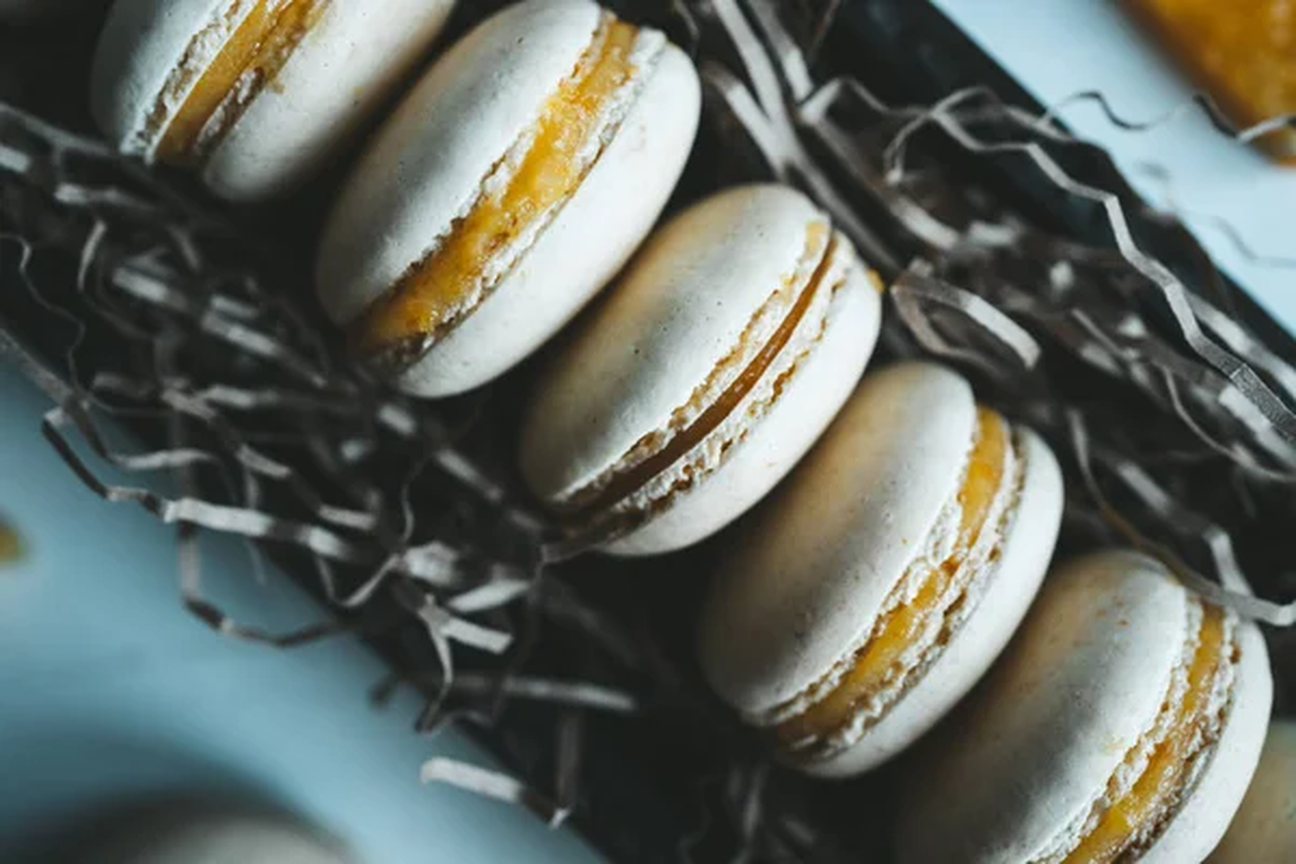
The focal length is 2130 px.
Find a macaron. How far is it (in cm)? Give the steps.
Pixel: (880, 571)
Endpoints: (767, 735), (992, 411)
Size in the image = √((992 − 767)² + (735 − 411)²) = 394 px
Real size ≈ 4.2 cm
Depth = focal length × real size / size in the image = 2130 × 4.2 / 394 = 22.7 cm
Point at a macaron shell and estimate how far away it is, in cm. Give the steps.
Pixel: (577, 238)
Endpoints: (448, 394), (698, 83)
Size in the image = √((698 − 448)² + (394 − 83)²) = 399 px
Real size ≈ 4.2 cm
Depth = focal length × real size / size in the image = 2130 × 4.2 / 399 = 22.4 cm
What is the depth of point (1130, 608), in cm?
22.9
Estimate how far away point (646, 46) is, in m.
0.228
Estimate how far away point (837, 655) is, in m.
0.225
